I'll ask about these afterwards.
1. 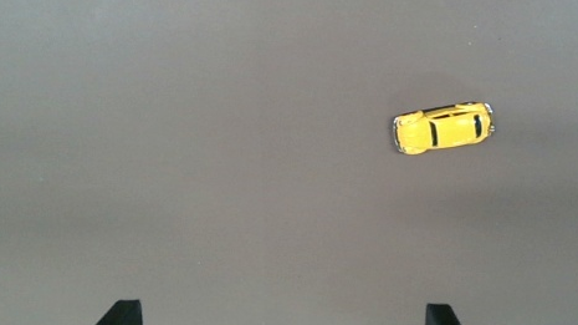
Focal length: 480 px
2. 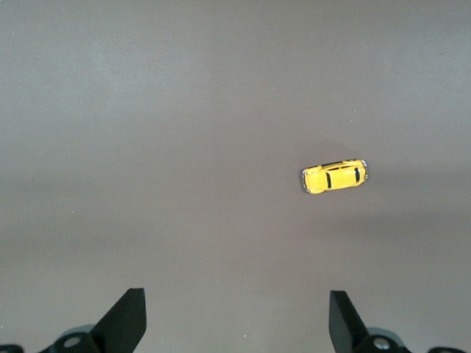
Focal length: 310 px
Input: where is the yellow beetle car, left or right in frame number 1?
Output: right
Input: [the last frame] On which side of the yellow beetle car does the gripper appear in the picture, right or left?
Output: left
